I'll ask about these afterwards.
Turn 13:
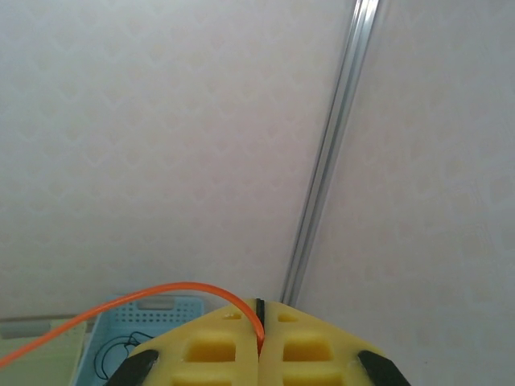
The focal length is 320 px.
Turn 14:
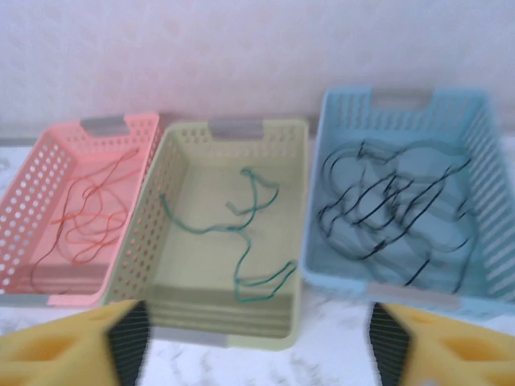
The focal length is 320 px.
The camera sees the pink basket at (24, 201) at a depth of 0.473 meters.
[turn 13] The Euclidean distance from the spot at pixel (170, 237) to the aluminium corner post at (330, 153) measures 0.378 meters.
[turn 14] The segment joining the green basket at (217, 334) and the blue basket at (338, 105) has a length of 0.355 meters.
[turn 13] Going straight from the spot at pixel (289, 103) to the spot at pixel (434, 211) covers 0.321 meters.
